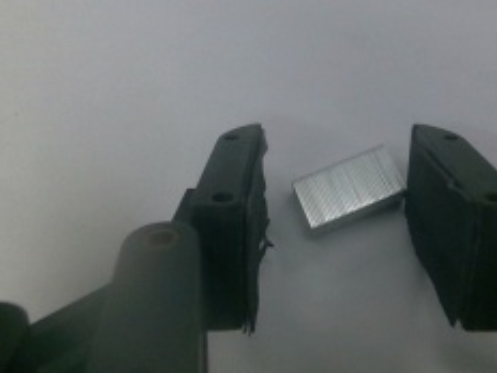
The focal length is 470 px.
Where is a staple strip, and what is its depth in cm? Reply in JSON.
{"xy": [348, 187], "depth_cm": 10.5}
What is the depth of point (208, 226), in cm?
7.1
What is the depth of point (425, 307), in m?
0.099
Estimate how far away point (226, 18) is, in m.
0.135
